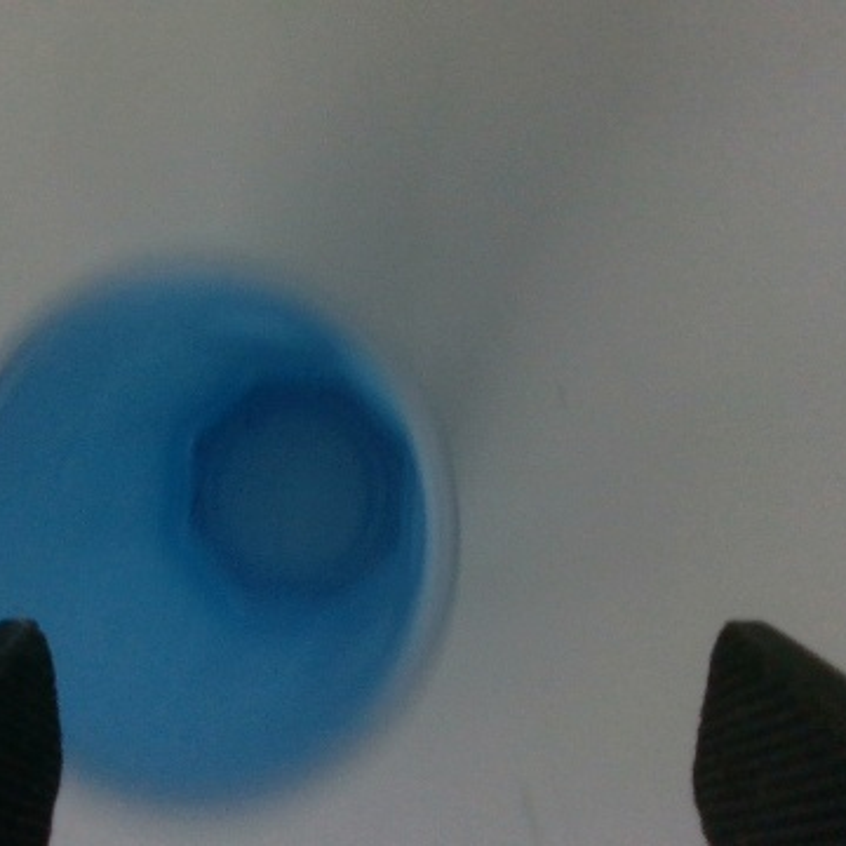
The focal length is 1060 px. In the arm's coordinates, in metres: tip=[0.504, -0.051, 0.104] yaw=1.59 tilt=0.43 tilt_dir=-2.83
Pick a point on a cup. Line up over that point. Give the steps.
Cup: pixel (205, 565)
Spot straight below the gripper: (412, 618)
Gap right in the picture ≈ -0.043 m
Gap up in the picture ≈ 0.010 m
Picture right, in the arm's axes = (cos(yaw), sin(yaw)) = (cos(1.59), sin(1.59)) = (-0.019, 1.000)
Picture up, in the arm's axes = (-sin(yaw), cos(yaw)) = (-1.000, -0.019)
Move = gap right × picture right + gap up × picture up = -0.043 × (-0.019, 1.000) + 0.010 × (-1.000, -0.019) = (-0.009, -0.043) m
Target = tip + move = (0.504, -0.051) + (-0.009, -0.043) = (0.495, -0.094) m
Length of the move = √((-0.009)² + (-0.043)²) = 0.044 m
Lined up before moving (within 0.02 m)? 0.044 ≥ 0.02, so no
